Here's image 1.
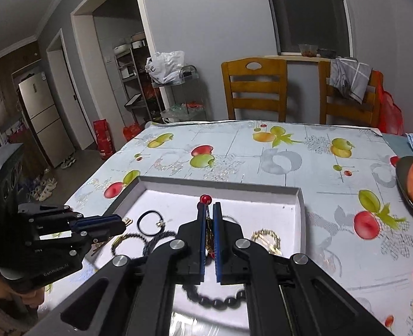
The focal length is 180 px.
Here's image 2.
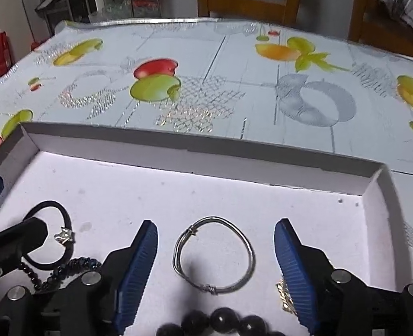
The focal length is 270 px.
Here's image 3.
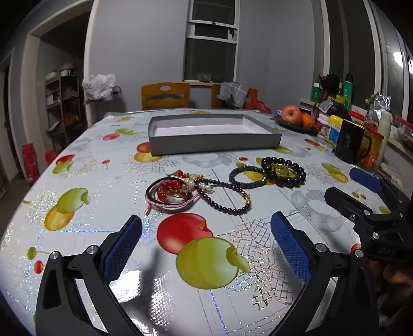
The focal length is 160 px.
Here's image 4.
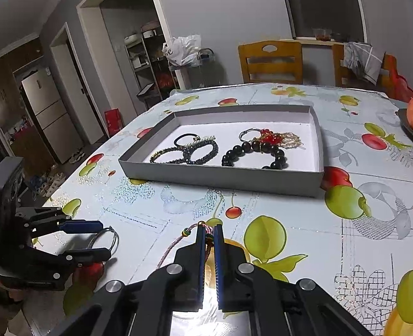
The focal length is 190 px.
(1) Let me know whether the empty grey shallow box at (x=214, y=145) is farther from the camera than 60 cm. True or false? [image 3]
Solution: false
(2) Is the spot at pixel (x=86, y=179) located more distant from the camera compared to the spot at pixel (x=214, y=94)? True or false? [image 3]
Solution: false
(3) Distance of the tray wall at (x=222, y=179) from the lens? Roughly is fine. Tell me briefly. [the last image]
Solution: Roughly 23 cm.
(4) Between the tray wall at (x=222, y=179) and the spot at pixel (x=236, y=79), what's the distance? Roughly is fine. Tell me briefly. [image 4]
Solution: They're about 133 cm apart.
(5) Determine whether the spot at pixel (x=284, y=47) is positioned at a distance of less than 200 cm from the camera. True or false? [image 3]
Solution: true
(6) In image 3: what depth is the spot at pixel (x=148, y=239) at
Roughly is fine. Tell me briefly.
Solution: The spot at pixel (x=148, y=239) sits about 13 cm away.
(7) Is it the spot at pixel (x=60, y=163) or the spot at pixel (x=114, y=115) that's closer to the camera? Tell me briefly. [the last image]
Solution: The spot at pixel (x=114, y=115), it seems.
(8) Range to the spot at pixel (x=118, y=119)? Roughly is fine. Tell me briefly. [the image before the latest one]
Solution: 55 cm or so.
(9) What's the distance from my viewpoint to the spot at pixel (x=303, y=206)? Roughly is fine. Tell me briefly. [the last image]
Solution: Looks like 19 cm.
